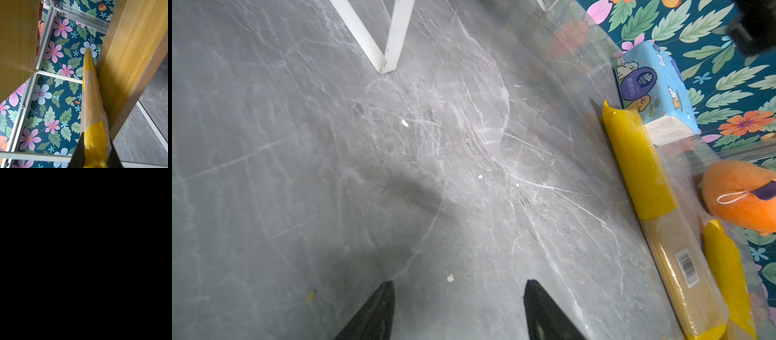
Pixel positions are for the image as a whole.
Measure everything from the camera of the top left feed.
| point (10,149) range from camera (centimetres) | 41.6 |
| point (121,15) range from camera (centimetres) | 15.8 |
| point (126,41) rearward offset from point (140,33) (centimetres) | 2.6 |
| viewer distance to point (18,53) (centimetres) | 19.4 |
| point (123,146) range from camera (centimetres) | 31.7 |
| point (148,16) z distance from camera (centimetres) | 8.4 |
